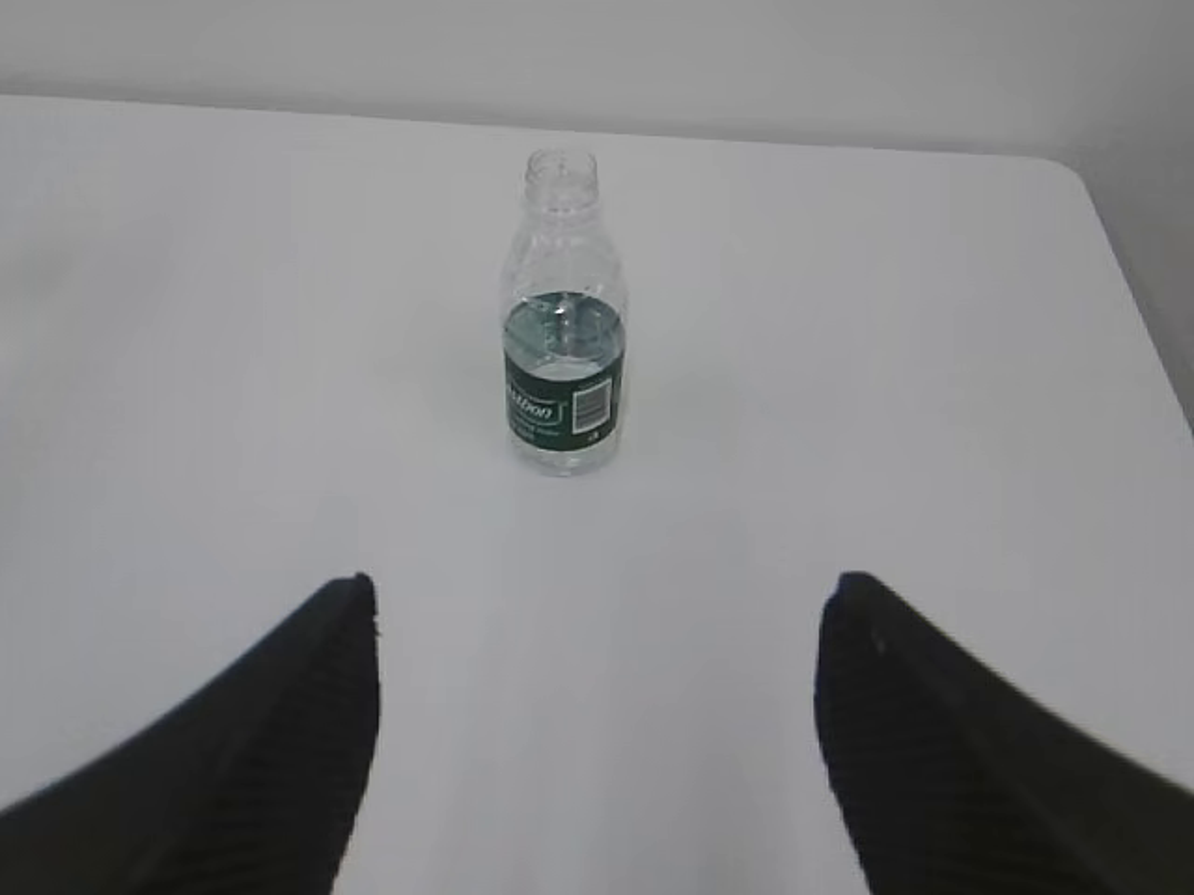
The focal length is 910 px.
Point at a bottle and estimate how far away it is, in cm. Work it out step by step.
Position in the image: (562, 278)
Endpoints: (502, 312), (625, 312)
Span in the image = 625 - 502 = 123 px
True span ~ 5.4 cm
Distance from the camera = focal length * true span / span in the image = 910 * 5.4 / 123 = 40.0 cm
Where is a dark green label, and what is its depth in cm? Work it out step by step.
Position in the image: (553, 414)
Endpoints: (508, 402), (618, 402)
Span in the image = 618 - 508 = 110 px
True span ~ 5.2 cm
Distance from the camera = focal length * true span / span in the image = 910 * 5.2 / 110 = 43.0 cm
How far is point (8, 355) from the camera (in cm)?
51.1
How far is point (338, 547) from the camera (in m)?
0.439
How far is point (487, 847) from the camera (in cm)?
35.2
